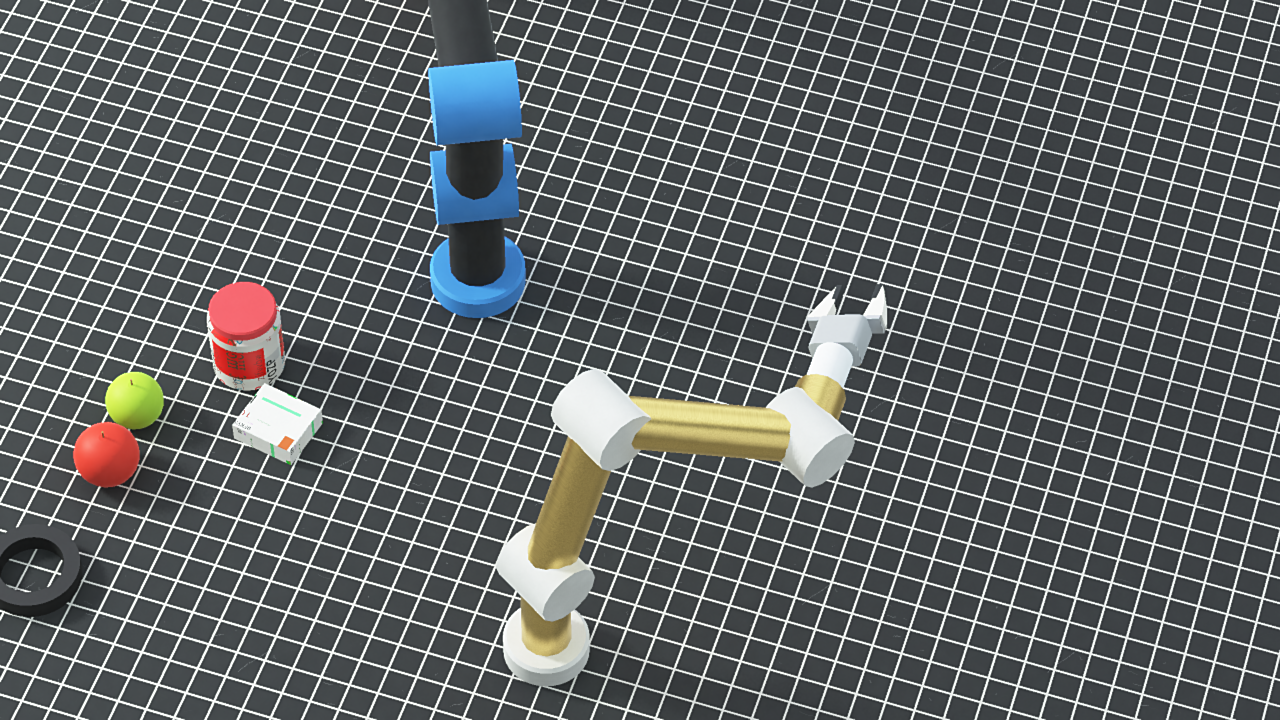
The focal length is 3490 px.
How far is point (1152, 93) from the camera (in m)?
4.504
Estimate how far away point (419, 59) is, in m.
4.523
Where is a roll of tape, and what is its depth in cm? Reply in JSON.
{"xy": [55, 590], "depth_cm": 399.3}
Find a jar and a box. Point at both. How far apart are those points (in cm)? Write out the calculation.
Jar: at (245, 336), depth ≈ 411.2 cm
Box: at (277, 424), depth ≈ 413.3 cm
Offset in the image plane ≈ 11.0 cm
Depth offset = 413.3 − 411.2 = 2.1 cm
Total distance = √(offset in the image plane² + depth offset²) = √(11.0² + 2.1²) = 11.2 cm
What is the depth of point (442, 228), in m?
4.354
